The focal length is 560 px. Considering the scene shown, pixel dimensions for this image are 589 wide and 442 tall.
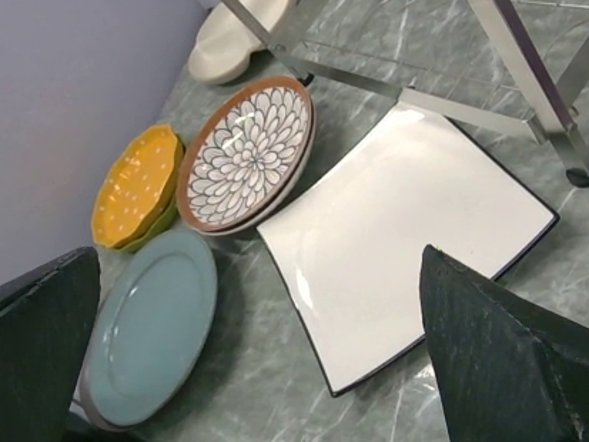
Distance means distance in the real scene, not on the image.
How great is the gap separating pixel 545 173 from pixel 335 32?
1.229 ft

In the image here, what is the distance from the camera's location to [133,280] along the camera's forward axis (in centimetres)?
68.9

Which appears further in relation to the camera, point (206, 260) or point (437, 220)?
point (206, 260)

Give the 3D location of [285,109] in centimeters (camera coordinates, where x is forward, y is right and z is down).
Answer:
(65.1, -1.0, -13.1)

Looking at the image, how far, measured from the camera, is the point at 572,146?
14.96 inches

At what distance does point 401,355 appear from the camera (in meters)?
0.431

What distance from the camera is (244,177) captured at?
65.7 centimetres

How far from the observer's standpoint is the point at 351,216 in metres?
0.530

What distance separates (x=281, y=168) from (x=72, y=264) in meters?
0.494

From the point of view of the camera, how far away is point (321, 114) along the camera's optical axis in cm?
65.4

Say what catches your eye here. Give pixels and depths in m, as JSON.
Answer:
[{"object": "brown petal-patterned plate", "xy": [247, 147], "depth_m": 0.684}]

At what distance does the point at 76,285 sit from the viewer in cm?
13.2

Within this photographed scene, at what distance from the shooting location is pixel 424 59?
58.8 cm

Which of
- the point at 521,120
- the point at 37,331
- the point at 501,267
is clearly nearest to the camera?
the point at 37,331

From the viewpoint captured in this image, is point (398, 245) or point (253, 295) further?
point (253, 295)

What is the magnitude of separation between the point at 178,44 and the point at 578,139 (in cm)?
81.3

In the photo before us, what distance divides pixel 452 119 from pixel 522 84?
16.0cm

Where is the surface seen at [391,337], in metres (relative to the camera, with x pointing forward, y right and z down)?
(0.445, 0.075, 0.090)
